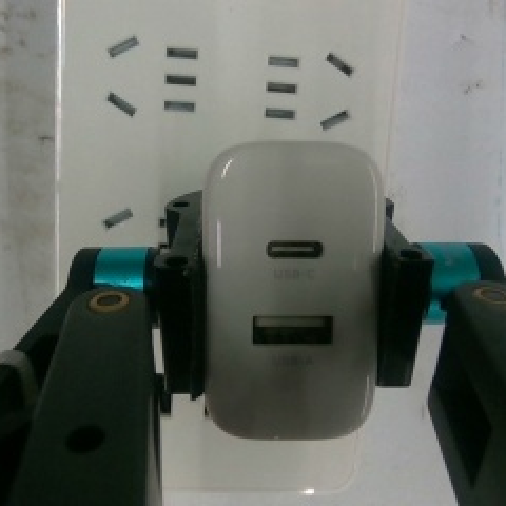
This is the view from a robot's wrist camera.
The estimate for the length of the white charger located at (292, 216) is 0.06 metres.
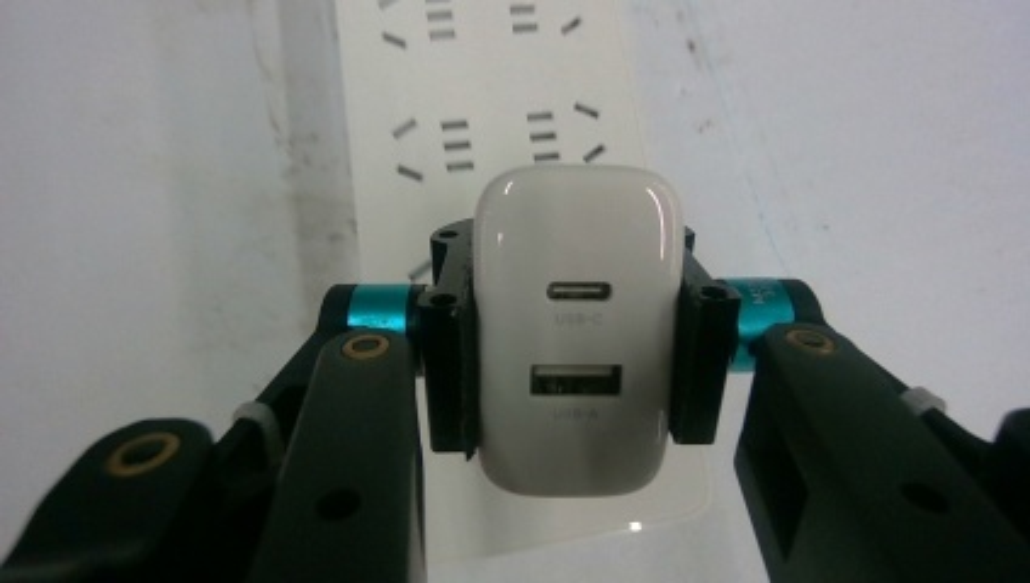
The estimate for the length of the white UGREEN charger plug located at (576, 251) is 0.06 metres.
